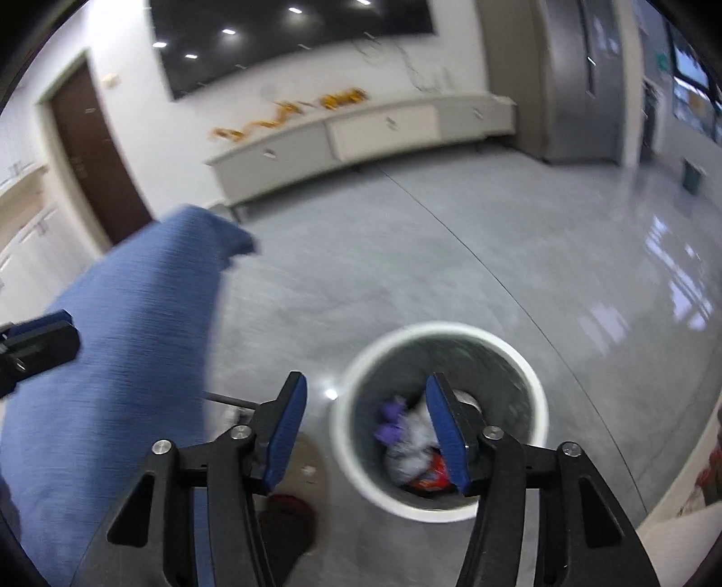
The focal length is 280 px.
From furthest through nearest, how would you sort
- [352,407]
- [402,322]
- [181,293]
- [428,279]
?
[428,279] → [402,322] → [352,407] → [181,293]

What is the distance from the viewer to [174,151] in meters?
1.17

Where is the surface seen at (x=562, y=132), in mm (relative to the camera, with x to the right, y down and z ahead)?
(1157, -1037, 1086)

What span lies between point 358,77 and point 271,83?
496mm

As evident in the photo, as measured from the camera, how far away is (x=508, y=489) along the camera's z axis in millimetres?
52

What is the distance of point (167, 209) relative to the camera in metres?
1.41

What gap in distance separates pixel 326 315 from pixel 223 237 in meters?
0.43

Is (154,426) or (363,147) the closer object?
(154,426)

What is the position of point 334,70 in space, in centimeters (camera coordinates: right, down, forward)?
(-18.3, -133.4, 113.3)

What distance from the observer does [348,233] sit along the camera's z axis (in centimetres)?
104.3

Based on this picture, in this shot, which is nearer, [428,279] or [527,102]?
[428,279]

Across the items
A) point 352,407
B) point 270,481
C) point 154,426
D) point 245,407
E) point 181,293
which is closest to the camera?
point 270,481

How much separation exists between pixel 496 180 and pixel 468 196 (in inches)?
10.48

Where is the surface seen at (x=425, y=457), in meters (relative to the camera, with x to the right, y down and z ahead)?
(0.087, 0.222, 0.367)

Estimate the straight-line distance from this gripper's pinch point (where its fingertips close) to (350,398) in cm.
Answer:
20.5

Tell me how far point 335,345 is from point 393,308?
182mm

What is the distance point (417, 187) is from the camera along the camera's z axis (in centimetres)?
121.9

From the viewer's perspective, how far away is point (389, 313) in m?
0.74

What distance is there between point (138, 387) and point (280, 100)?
1.63m

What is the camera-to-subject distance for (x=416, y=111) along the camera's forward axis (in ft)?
3.90

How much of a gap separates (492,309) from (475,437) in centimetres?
67.3

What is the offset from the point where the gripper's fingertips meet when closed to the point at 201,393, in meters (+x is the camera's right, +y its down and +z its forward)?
(-0.163, 0.047, 0.101)

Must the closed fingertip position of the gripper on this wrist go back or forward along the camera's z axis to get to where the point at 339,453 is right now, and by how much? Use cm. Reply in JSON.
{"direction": "forward", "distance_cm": 14.6}

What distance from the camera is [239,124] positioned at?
1207mm

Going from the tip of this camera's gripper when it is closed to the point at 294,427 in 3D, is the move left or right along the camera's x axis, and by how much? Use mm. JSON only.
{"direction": "left", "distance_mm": 27}

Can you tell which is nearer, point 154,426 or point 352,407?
point 154,426

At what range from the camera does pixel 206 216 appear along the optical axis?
0.35 metres
